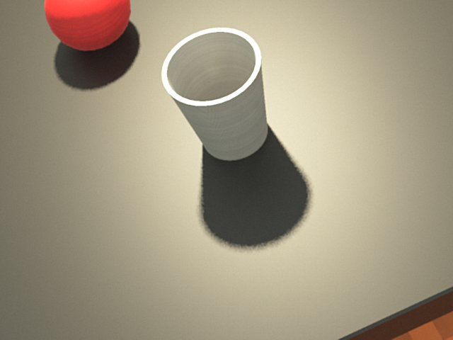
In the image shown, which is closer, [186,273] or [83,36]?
[186,273]

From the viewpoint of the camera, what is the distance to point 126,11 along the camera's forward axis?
1.053 meters

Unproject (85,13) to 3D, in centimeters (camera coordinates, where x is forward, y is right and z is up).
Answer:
(103.1, -11.1, 12.3)

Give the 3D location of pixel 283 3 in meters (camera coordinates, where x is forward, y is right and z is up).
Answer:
(1.063, 0.046, 0.135)

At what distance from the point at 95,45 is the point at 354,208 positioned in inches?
10.51

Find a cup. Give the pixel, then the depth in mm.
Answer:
[217,77], 981 mm

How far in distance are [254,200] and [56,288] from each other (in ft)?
0.514

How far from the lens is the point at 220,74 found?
0.979 m

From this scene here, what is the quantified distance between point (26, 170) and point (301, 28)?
245 mm

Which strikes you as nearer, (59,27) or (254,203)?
(254,203)

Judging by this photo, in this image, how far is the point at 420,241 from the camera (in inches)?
35.30

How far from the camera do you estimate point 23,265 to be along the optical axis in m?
0.962

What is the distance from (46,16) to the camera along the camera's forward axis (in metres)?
1.057

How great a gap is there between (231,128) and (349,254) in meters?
0.125

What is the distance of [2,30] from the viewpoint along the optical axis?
1.119 meters

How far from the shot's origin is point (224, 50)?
962 millimetres

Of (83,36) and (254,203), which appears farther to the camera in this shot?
(83,36)

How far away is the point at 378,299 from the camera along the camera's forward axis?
87.7 centimetres
